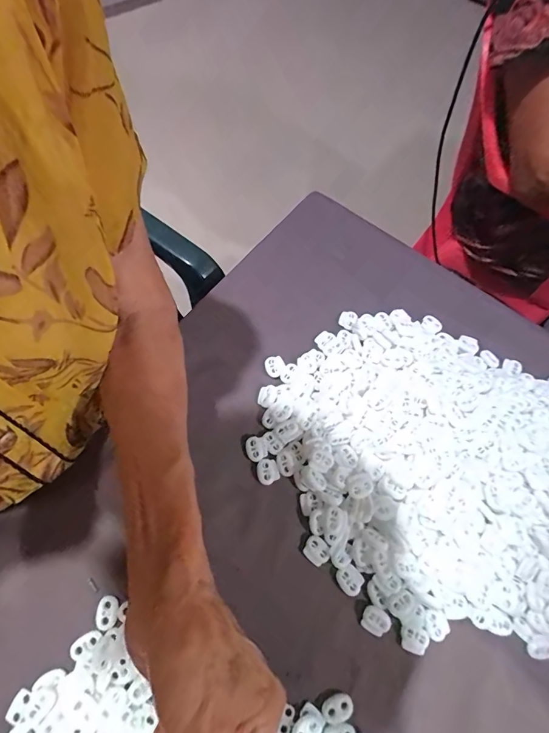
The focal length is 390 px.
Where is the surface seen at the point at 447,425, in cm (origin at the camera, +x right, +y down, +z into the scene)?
(15.8, 5.4, 35.4)

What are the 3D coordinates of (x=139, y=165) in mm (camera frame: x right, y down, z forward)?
(-84, -124, 240)

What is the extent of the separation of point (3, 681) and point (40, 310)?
0.268 metres

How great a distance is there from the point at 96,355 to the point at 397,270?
1.209 ft

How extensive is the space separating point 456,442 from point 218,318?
0.256m

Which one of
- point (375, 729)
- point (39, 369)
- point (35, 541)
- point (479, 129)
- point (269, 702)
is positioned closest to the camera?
point (269, 702)

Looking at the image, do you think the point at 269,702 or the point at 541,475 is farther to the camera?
the point at 541,475

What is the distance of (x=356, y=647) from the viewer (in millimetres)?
301

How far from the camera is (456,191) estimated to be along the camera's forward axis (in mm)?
685

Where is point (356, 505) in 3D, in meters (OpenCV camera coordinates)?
(0.069, 0.118, 0.328)

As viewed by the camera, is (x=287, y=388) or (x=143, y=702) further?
(x=287, y=388)

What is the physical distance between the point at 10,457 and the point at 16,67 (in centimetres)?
25.5

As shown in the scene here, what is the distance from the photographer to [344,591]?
31.4 cm

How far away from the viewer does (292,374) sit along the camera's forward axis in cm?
38.3

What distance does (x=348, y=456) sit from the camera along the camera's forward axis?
1.128 feet

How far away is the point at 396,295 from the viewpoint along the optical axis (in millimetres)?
489

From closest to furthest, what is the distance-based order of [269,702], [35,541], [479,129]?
[269,702], [35,541], [479,129]

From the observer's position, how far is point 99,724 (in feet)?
0.854

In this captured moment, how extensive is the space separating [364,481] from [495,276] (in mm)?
550

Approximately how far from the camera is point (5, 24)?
0.128 m

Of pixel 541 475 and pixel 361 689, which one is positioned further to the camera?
pixel 541 475

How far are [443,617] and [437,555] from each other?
1.88 inches

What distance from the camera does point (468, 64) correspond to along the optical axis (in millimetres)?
527
